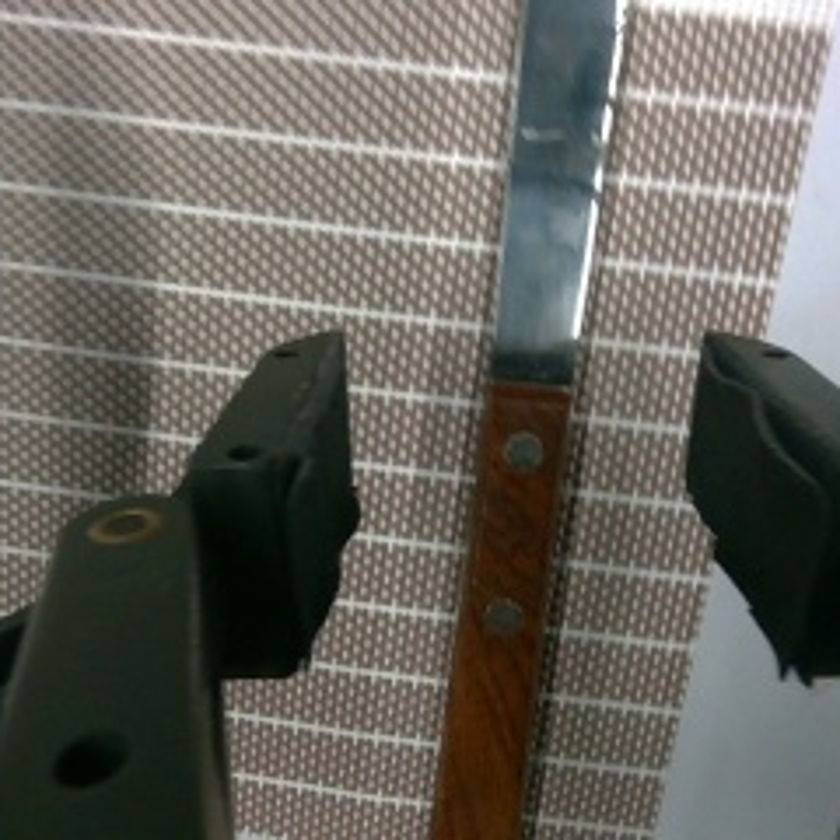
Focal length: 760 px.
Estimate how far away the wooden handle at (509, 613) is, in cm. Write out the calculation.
Physical size: about 1.3 cm
Opposite edges: (465, 609), (545, 618)
Size in the image = sqrt((545 - 465)^2 + (618 - 609)^2) = 81 px
Distance from the camera = focal length * physical size / size in the image = 760 * 1.3 / 81 = 12.2 cm
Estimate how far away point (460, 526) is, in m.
0.129
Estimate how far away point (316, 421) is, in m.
0.082
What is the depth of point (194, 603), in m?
0.061
